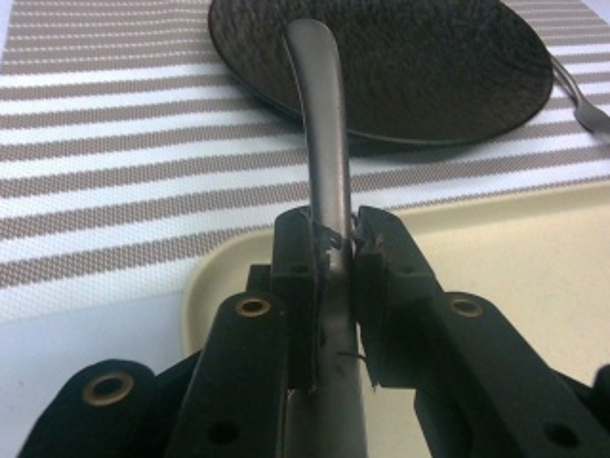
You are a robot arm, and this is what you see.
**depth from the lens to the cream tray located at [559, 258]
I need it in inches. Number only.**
7.5

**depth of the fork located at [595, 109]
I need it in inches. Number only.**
10.4

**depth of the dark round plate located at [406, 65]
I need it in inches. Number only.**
10.2

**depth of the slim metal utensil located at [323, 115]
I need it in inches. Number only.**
4.6

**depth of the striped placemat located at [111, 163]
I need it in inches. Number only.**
7.6

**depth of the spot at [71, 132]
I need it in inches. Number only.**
8.0

